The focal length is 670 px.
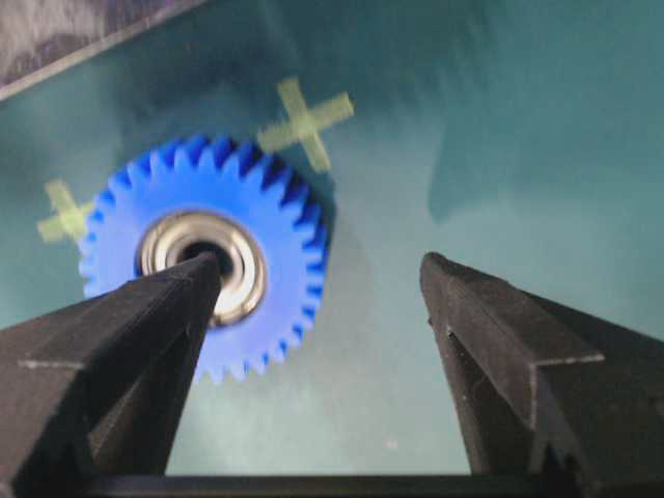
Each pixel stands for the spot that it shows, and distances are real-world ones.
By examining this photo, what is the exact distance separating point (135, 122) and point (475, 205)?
0.095 meters

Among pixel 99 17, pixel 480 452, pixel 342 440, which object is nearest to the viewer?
pixel 480 452

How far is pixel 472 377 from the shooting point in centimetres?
13.4

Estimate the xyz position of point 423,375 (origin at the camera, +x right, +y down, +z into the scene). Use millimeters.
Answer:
(29, 35, 202)

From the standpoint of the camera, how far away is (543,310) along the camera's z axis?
0.110m

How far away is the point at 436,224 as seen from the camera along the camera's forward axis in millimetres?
185

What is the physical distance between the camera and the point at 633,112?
0.169 meters

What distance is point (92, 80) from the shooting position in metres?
0.179

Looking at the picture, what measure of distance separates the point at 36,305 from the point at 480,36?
0.150m

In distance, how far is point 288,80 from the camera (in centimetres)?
17.5

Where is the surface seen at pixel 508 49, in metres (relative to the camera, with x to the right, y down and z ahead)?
(0.045, -0.052, 0.167)

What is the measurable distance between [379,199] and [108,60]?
80 millimetres

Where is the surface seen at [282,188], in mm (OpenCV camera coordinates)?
(-11, -18, 168)

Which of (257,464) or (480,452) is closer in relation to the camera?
(480,452)

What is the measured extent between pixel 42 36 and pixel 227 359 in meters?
0.095

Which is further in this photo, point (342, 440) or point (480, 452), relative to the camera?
point (342, 440)

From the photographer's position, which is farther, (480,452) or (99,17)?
(99,17)

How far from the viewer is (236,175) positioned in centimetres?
16.6

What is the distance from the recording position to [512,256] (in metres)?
0.186

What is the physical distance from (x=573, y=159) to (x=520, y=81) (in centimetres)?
2.5

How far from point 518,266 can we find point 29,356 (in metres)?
0.134

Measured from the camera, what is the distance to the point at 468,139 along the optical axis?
0.175 metres

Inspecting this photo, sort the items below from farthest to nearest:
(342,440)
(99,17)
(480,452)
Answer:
(342,440) → (99,17) → (480,452)
